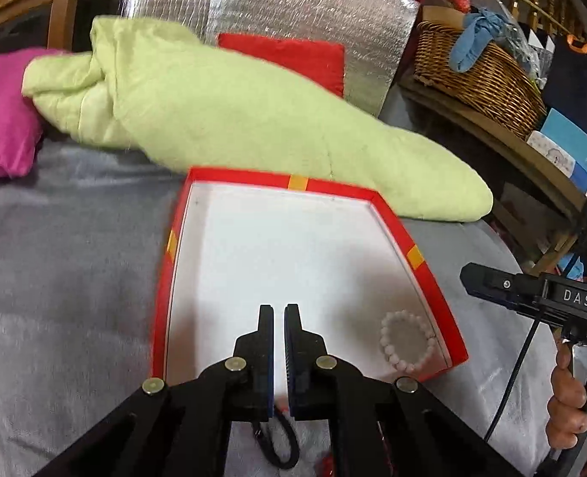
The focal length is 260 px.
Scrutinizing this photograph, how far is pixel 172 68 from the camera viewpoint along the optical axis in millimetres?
239

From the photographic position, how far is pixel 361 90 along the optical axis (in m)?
0.83

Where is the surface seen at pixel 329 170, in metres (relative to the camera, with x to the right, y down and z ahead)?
(0.049, -0.091, 0.343)

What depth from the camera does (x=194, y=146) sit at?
27.8 cm

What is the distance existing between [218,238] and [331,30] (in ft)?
2.77

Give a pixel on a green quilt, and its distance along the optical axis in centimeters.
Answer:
[231, 113], 27.0 centimeters

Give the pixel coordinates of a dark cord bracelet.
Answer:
[276,443]

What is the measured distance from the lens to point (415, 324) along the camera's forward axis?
237mm

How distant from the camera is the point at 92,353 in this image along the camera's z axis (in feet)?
0.46

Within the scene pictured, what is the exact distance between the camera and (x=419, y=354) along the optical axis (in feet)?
0.70

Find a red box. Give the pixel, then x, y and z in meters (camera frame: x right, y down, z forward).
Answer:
[162, 284], at (-0.098, 0.034, 0.177)

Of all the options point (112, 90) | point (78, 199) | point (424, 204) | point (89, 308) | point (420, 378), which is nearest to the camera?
point (89, 308)

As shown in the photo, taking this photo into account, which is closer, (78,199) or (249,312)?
(249,312)

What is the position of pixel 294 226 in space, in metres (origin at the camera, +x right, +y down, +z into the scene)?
(0.002, -0.013, 0.302)

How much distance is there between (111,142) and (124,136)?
32mm

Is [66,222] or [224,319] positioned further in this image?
[66,222]

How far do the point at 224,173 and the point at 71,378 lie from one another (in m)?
0.28

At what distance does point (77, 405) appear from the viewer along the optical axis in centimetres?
10.6

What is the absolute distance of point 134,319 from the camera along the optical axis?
0.18 meters

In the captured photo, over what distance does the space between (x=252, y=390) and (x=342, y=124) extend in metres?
0.33

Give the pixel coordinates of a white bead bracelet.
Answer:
(407,346)

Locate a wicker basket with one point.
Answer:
[483, 75]
